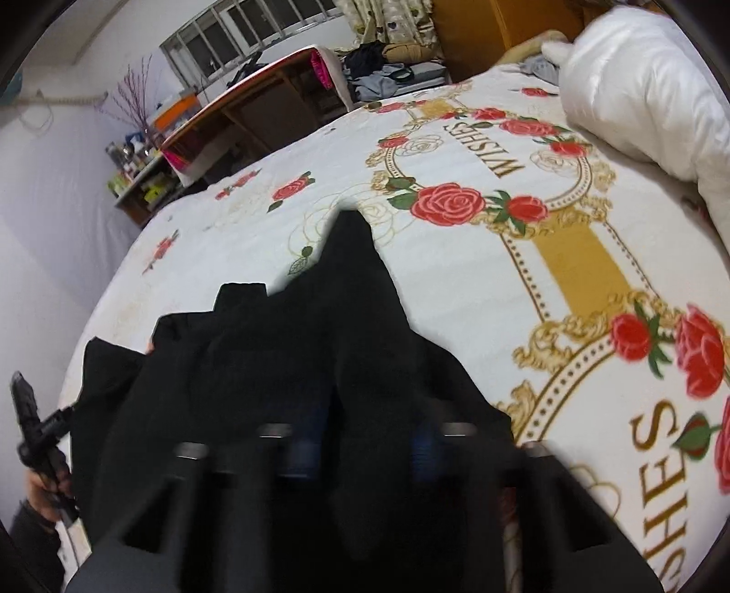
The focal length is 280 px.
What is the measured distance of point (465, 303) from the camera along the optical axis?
240 mm

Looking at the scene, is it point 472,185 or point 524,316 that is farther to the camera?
point 472,185

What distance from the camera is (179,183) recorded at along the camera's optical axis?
1.344m

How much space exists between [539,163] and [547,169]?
0.020 metres

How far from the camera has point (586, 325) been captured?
0.596 ft

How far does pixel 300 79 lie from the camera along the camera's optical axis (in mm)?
996

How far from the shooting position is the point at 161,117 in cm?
108.0

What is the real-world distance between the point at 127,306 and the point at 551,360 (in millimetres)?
890

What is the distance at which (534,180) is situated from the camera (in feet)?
0.976

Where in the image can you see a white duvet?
(638, 90)

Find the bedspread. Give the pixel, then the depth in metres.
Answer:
(456, 282), 0.255 metres

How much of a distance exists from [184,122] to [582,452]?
2.041 metres

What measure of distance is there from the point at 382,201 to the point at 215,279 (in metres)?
0.304

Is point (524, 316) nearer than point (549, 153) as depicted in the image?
Yes

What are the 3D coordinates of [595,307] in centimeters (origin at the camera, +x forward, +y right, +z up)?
(18.6, 20.6, -0.1)

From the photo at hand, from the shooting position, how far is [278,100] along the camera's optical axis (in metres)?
1.232

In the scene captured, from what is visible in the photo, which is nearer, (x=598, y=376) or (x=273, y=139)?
(x=598, y=376)

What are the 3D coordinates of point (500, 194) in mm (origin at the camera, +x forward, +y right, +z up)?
(303, 172, 140)

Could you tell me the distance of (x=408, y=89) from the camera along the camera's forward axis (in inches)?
38.53
